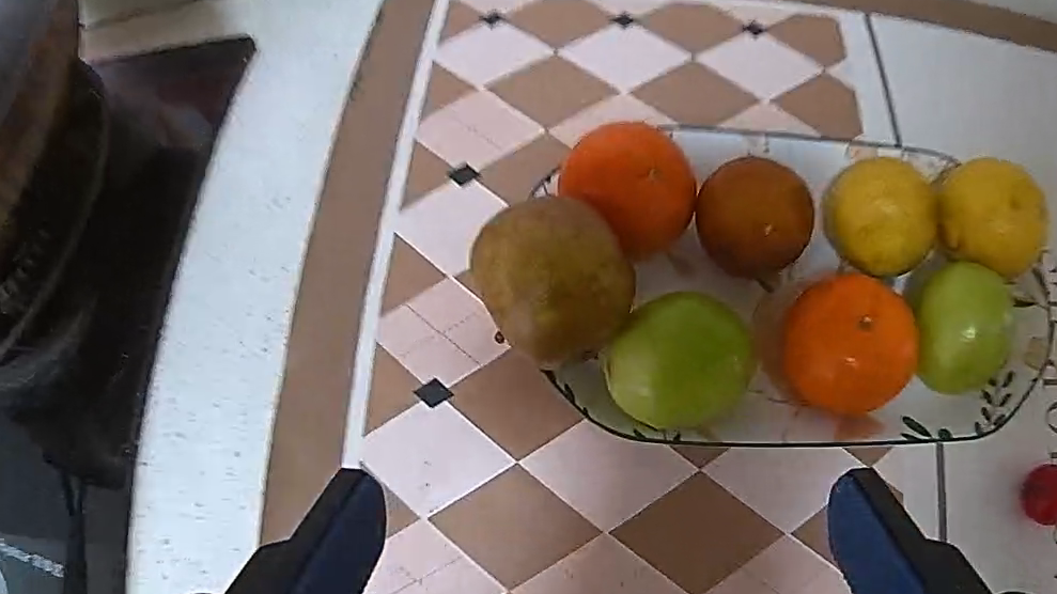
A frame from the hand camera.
**Question:** In a mirror-image copy of this photo, is the green apple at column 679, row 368 to the left or right of the lemon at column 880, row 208?
A: left B: right
**Answer:** B

**Question:** If a caption for this image read 'the green apple is on the right, the lemon is on the left', would the caption contain an error?
A: no B: yes
**Answer:** B

**Question:** Suppose another picture is butted against this photo's left edge. Is the brownish fruit at column 756, row 208 nearer that shared border than the opposite edge?
A: no B: yes
**Answer:** A

